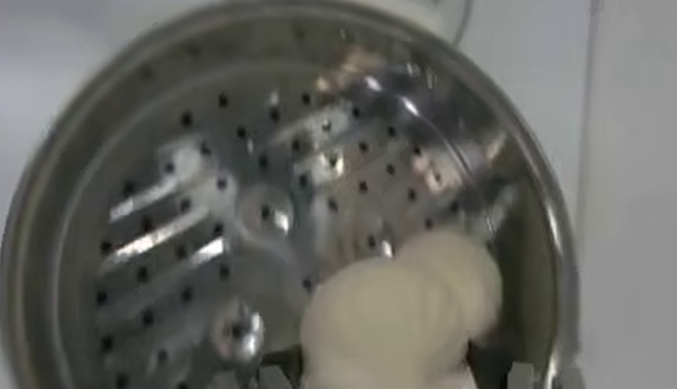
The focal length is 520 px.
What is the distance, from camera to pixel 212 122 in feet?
1.081

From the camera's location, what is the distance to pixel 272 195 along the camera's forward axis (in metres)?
0.330

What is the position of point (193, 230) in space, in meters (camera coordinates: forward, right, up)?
(0.312, -0.085, -0.021)

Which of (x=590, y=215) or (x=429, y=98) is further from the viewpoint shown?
(x=590, y=215)

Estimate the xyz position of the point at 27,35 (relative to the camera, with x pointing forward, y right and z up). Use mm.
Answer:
(456, -258, 131)

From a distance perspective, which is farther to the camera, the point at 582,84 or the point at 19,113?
the point at 582,84

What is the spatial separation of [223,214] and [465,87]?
0.535 ft

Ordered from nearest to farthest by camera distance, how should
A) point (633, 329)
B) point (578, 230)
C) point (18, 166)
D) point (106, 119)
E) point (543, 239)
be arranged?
point (106, 119)
point (543, 239)
point (18, 166)
point (633, 329)
point (578, 230)

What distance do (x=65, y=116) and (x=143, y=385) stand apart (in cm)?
14.7

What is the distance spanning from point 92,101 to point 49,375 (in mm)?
129

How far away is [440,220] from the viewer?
35.6cm

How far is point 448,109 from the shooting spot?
333 millimetres

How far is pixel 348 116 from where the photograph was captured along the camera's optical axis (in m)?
0.354

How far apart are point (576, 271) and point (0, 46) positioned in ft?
1.552

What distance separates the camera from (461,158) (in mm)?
353

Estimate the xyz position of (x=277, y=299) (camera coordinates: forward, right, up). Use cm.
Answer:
(31.6, -3.7, -6.4)

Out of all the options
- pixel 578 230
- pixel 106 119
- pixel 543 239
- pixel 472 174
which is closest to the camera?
pixel 106 119

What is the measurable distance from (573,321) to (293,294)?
6.58 inches

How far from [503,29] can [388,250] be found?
1.200 feet

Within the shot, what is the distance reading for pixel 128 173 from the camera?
1.012 feet

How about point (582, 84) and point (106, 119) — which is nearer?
point (106, 119)

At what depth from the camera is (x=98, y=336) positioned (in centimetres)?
28.4

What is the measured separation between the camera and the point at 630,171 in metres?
0.537
